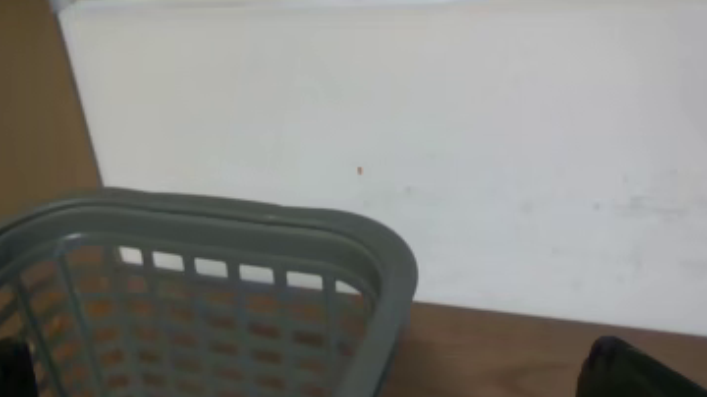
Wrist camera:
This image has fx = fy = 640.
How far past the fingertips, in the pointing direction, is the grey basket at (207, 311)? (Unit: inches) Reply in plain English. The forward distance from the fingertips along the gripper's axis to the grey basket at (207, 311) is 10.9 in.
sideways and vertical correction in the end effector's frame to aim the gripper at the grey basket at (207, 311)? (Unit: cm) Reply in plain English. In the gripper's own frame, pointing the fingers straight at the grey basket at (207, 311) calls for a shift of 6.8 cm left and 22.8 cm down.
